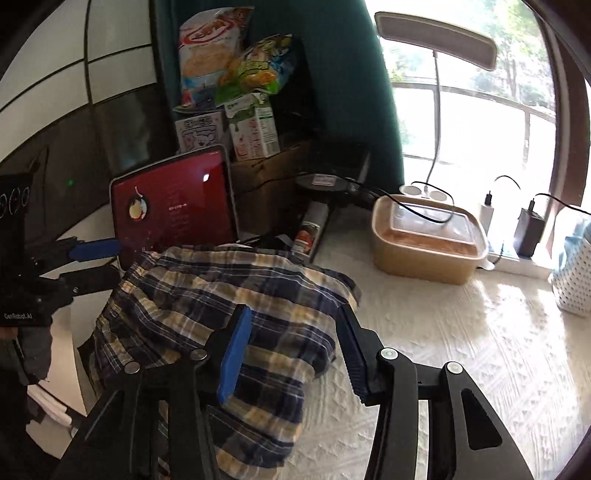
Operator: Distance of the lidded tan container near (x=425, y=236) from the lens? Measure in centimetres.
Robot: 24.2 centimetres
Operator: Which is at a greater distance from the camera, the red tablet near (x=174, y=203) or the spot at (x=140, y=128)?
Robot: the spot at (x=140, y=128)
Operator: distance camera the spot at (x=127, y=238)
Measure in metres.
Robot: 0.327 metres
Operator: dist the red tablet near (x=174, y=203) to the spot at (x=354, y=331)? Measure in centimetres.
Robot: 34.5 centimetres
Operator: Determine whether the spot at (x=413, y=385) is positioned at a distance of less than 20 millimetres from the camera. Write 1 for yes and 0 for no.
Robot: 0
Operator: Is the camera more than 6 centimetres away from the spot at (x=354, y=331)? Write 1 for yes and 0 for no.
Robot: 1
